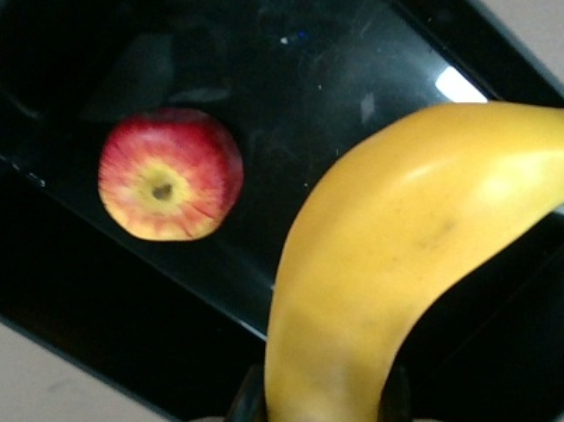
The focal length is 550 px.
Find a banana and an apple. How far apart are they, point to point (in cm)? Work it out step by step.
Banana: at (434, 194), depth ≈ 11.7 cm
Apple: at (169, 160), depth ≈ 26.0 cm
Offset in the image plane ≈ 10.9 cm
Depth offset = 26.0 - 11.7 = 14.3 cm
Total distance = √(offset in the image plane² + depth offset²) = √(10.9² + 14.3²) = 18.0 cm
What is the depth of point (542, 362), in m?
0.32
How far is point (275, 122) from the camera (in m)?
0.32
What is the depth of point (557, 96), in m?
0.23
